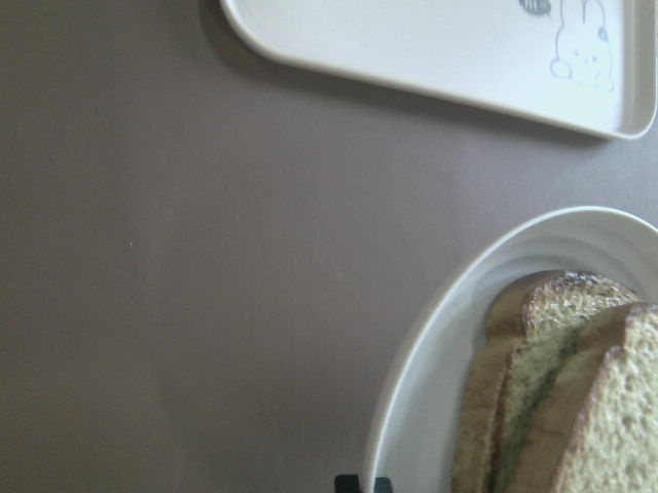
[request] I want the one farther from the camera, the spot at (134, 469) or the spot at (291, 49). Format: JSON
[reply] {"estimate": "spot at (291, 49)"}
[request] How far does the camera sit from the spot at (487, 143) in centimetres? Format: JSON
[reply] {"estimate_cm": 27.7}
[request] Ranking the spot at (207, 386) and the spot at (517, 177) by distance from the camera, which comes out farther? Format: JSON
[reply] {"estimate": "spot at (517, 177)"}
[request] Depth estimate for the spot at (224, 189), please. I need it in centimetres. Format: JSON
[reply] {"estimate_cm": 21.9}
